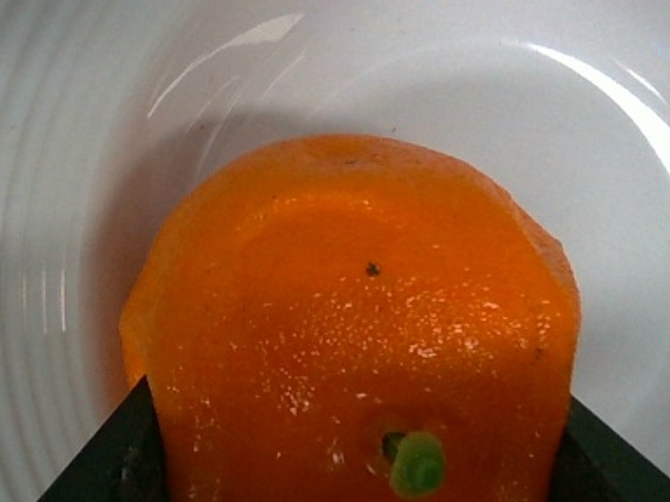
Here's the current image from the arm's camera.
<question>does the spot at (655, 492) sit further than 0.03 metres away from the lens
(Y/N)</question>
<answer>Y</answer>
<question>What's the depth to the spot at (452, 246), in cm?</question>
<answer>I'd say 8.6 centimetres.</answer>
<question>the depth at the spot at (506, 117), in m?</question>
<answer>Maybe 0.156 metres.</answer>
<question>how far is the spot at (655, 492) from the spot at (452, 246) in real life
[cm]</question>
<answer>3.4 centimetres</answer>
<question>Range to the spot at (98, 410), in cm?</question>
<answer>Maybe 11.7 centimetres.</answer>
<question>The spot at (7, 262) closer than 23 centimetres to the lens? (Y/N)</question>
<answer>Y</answer>
